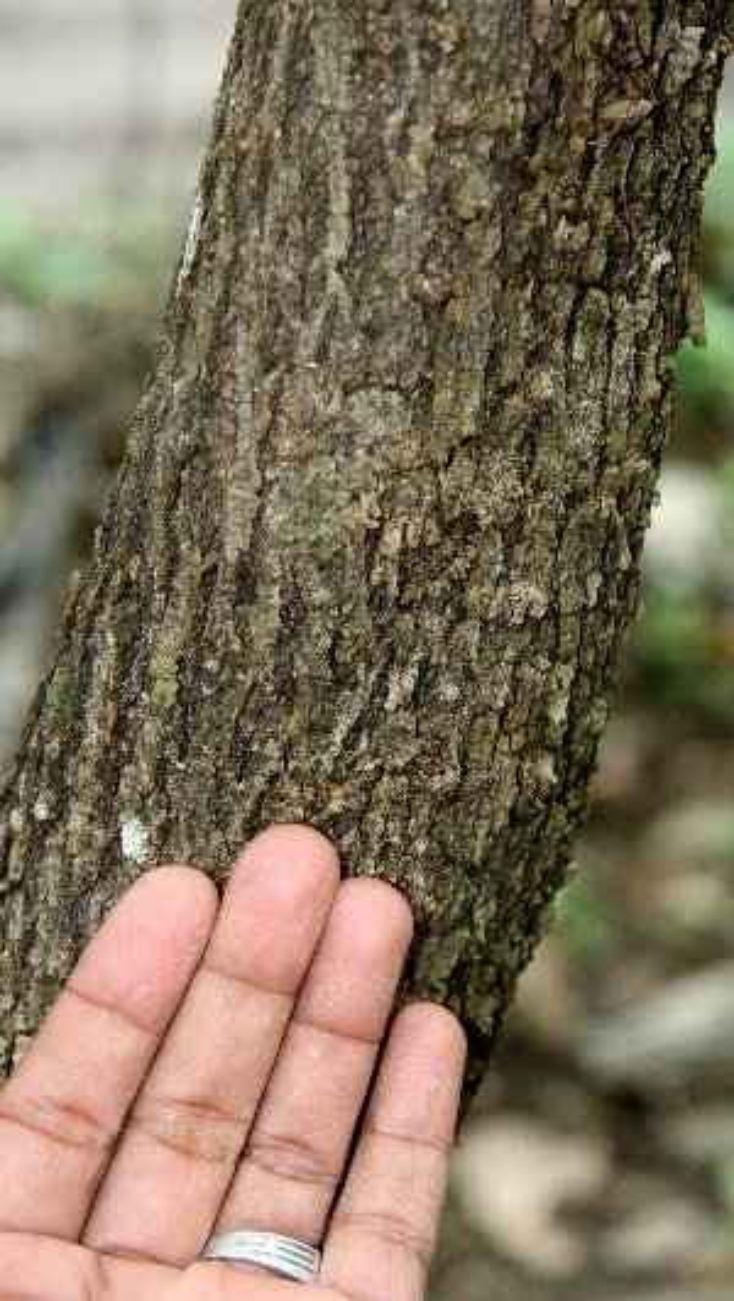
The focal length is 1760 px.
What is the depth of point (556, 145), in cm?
27.9
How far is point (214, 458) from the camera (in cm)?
29.8
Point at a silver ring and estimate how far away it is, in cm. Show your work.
Position in the image: (267, 1253)
Edges: (209, 1241), (319, 1265)
Span in the image = √((319 − 209)² + (1265 − 1241)²) = 113 px
Real span ≈ 2.0 cm
Distance from the camera = focal length × real span / span in the image = 1760 × 2.0 / 113 = 31.2 cm
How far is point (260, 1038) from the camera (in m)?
0.31
